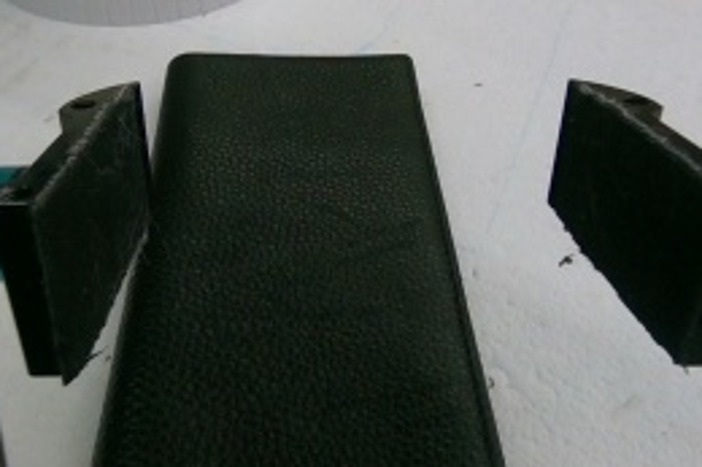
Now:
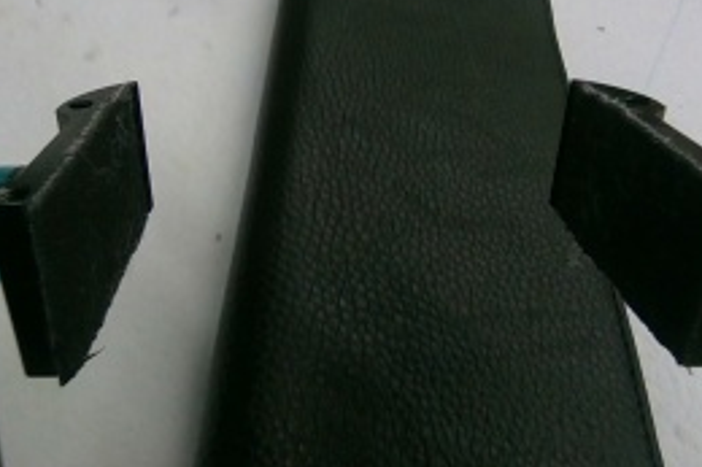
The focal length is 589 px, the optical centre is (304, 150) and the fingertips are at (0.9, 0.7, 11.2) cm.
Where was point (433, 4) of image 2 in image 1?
[301, 95]
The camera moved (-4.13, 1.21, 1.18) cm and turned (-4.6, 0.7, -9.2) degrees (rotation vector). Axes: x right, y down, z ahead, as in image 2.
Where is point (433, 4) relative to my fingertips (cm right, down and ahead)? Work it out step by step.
In image 1: (301, 95)
Lens distortion: small
Without the rotation = (301, 95) rotated by (4.6, -0.7, 9.2) degrees = (307, 47)
Shift in x = 307 − 433 = -126 px
Pixels from centre = 307 − 304 = 3 px
Depth = (focal length × move right − pixels from centre × move ahead) / shift = (589 × (-4.13) − 3 × 1.18) / (-126) = (-2432.57 − 3.54) / (-126) = -2436.11 / (-126) = 19.3 cm
Right of the camera = (x − centre x) × depth / focal length = (433 − 304) × 19.3 / 589 = 4.2 cm
Down from the camera = (y − centre y) × depth / focal length = (4 − 150) × 19.3 / 589 = -4.8 cm
From the fingertips = (right, down, depth) − fingertips = (4.2, -4.8, 19.3) − (0.9, 0.7, 11.2) = (3.3, -5.5, 8.1) cm
Would closing now pinch that exact spot? no
